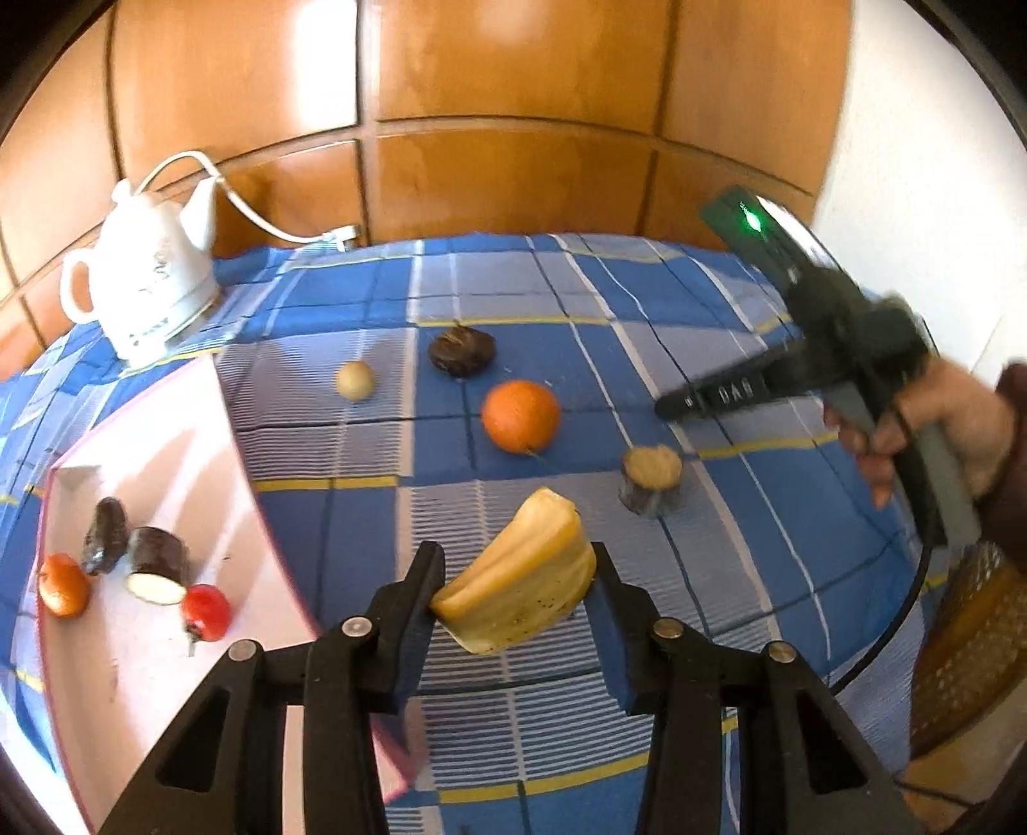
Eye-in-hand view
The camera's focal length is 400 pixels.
Does moving the red tomato near [205, 607] rightward, as the camera sees it, eat into the gap between it and the small orange fruit near [518, 410]?
yes
Which of the yellow wedge or the red tomato near [205, 607] does not have the other one to its right, from the camera's view?
the yellow wedge
Someone says the small orange fruit near [518, 410] is nearer to the camera than the red tomato near [205, 607]. Are they right?
no
If a flash went off at the camera, which object would its light reach first, the small orange fruit near [518, 410] or the yellow wedge?
the yellow wedge
